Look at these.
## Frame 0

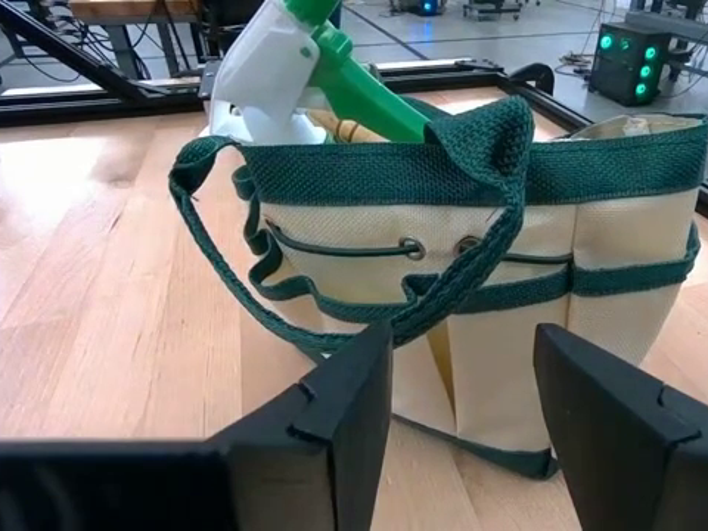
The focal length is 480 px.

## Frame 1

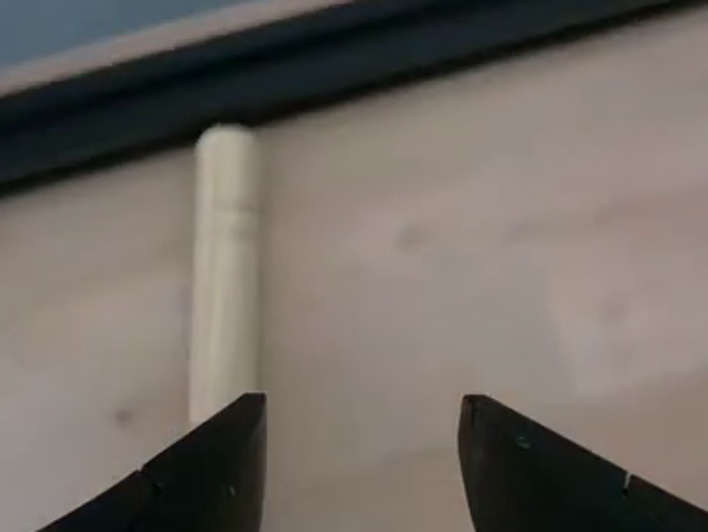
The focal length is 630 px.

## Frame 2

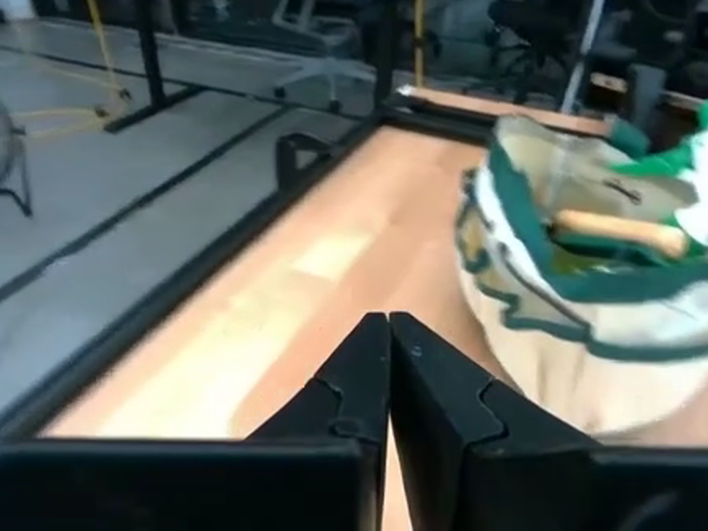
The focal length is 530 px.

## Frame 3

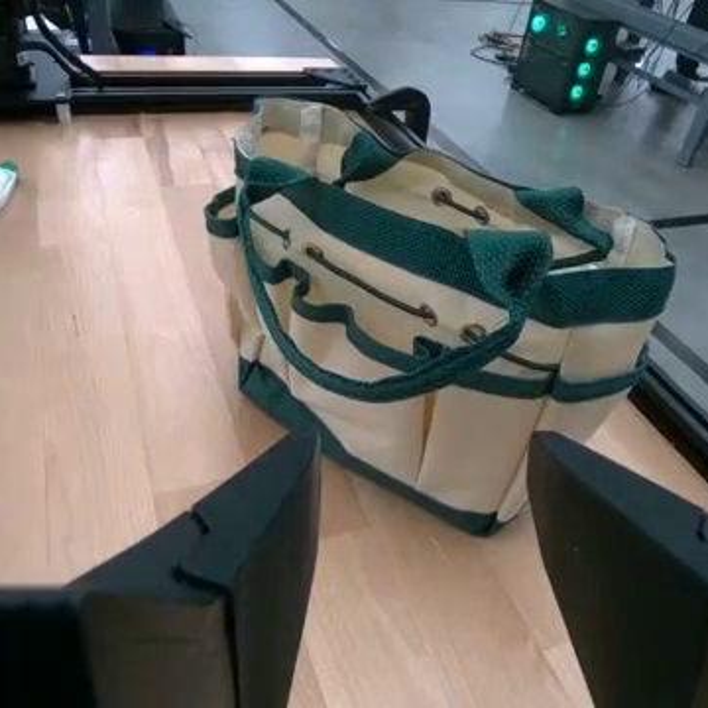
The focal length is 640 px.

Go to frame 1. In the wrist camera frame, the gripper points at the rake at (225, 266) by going up.
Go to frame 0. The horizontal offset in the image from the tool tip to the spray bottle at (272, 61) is 6.2 cm to the left.
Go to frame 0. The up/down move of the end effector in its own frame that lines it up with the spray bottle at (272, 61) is 6.4 cm up.
